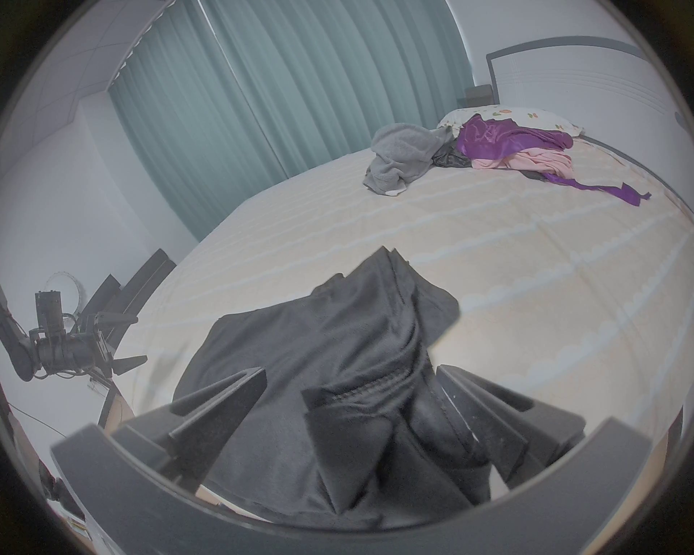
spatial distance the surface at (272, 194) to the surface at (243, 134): 90 centimeters
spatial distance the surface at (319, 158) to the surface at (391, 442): 168 centimeters
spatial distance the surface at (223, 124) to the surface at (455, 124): 175 centimeters
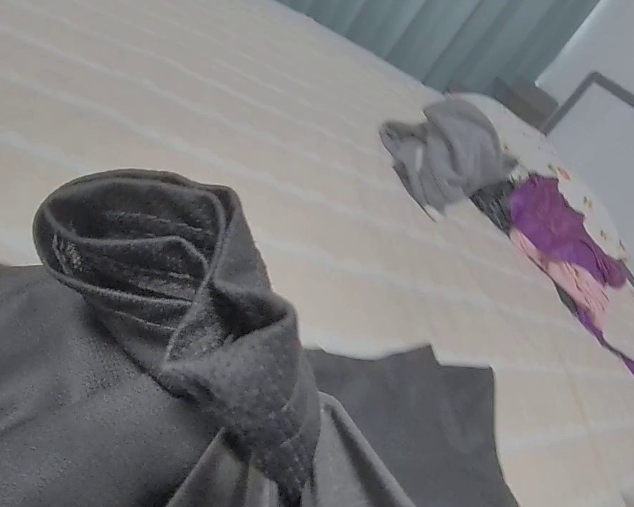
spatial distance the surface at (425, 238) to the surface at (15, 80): 44 centimeters
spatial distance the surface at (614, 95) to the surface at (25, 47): 166 centimeters
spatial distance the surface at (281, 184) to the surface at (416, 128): 33 centimeters
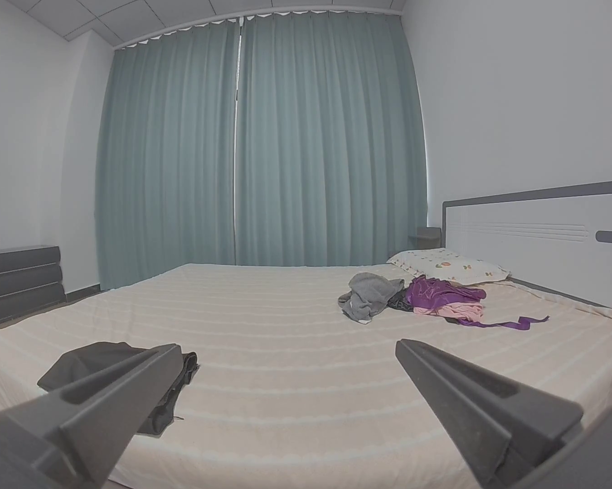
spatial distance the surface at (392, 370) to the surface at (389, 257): 166 centimeters
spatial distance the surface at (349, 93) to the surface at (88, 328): 231 centimeters
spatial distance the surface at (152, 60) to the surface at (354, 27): 215 centimeters
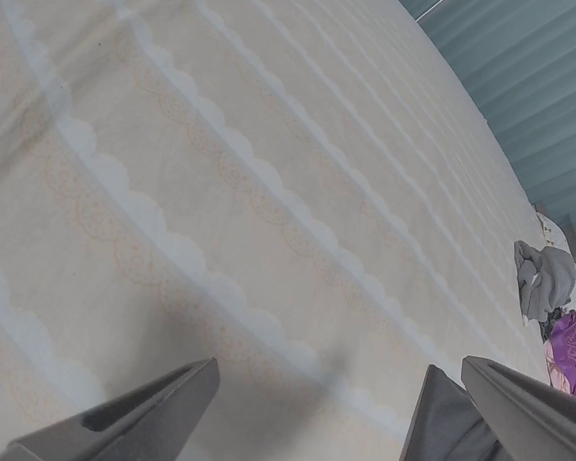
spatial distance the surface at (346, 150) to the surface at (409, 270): 13 centimeters
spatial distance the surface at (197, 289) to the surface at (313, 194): 11 centimeters
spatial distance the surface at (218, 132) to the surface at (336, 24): 31 centimeters
